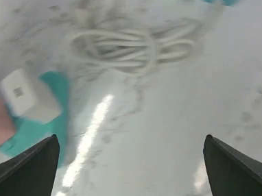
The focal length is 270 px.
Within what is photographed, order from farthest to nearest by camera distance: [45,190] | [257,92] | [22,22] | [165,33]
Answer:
[22,22], [165,33], [257,92], [45,190]

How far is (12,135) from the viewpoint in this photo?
36.0 cm

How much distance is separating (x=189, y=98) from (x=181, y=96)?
1.1 centimetres

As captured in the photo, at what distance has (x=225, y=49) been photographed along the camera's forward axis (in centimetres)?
36.8

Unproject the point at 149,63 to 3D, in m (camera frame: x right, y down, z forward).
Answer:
(0.024, -0.044, 0.344)

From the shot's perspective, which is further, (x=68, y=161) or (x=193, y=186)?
(x=68, y=161)

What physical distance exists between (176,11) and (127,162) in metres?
0.224

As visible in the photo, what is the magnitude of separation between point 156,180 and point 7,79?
0.232 m

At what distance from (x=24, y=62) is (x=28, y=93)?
4.89 inches

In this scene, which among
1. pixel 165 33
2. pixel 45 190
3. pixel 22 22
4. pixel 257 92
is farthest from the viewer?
pixel 22 22

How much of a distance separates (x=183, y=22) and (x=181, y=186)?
227 mm

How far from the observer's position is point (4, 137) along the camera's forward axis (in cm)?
35.2

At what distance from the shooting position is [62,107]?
1.229 feet

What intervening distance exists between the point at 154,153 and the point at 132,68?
0.122 meters

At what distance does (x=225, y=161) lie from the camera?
0.368 feet

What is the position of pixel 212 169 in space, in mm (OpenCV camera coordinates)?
(40, 36, 132)

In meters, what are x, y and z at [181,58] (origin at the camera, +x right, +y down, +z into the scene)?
(0.070, -0.056, 0.375)

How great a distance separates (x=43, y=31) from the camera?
41.1 centimetres

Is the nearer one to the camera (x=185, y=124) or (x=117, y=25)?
(x=185, y=124)

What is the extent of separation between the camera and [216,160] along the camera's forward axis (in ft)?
0.411

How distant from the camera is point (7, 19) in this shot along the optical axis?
0.422 metres

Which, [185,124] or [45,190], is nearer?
[45,190]

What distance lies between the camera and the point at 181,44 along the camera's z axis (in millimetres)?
377
